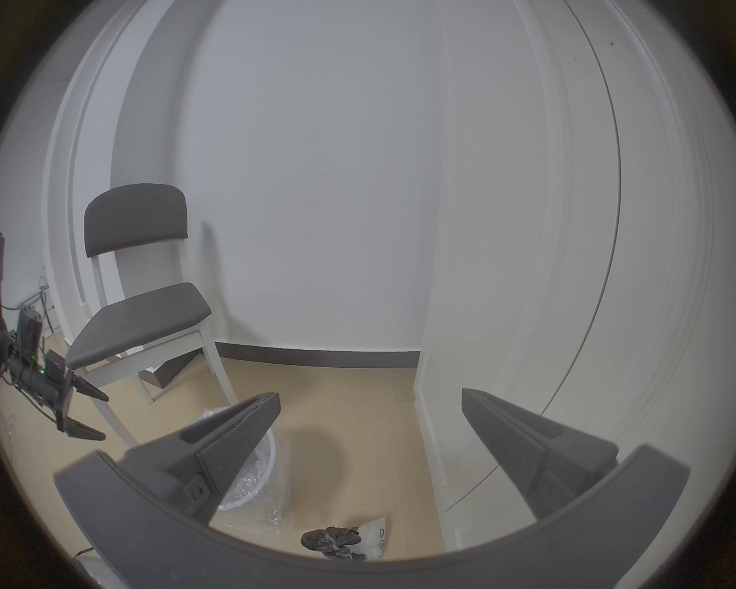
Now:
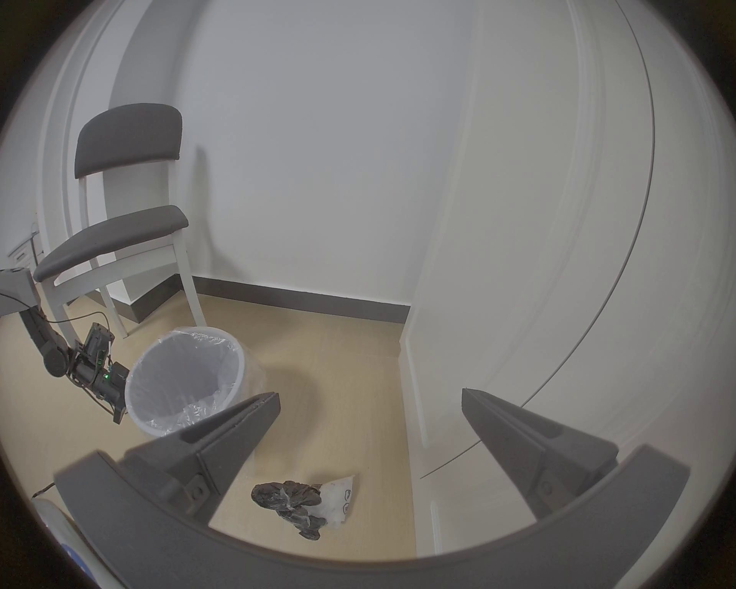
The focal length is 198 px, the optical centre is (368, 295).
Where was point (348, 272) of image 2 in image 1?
[358, 329]
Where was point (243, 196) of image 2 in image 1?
[252, 269]
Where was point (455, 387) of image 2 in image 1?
[463, 436]
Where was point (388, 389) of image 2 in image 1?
[409, 434]
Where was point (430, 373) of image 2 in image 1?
[442, 422]
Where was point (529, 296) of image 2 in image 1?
[509, 372]
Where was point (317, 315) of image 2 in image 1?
[333, 370]
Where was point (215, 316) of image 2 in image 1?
[237, 380]
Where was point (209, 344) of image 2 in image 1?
hidden
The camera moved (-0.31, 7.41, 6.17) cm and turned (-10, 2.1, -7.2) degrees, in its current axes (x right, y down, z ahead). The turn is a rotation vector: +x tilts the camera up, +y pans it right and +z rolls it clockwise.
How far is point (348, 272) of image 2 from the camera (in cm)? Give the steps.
Match in image 1: (358, 329)
Lens distortion: small
Corrected for the turn = (358, 329) rotated by (10, -2.1, 7.2) degrees = (349, 292)
Disparity in y = 292 - 272 = 20 px
Pixels from centre = 292 - 295 = -3 px
Depth = (focal length · move down - pixels from centre · move ahead) / disparity = (198 · 7.41 - (-3) · 6.17) / 20 = (1467.18 - (-18.51)) / 20 = 1485.69 / 20 = 74.3 cm
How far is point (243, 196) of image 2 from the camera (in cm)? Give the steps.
Match in image 1: (252, 269)
Lens distortion: too large to triangulate
Depth ≈ 58.4 cm
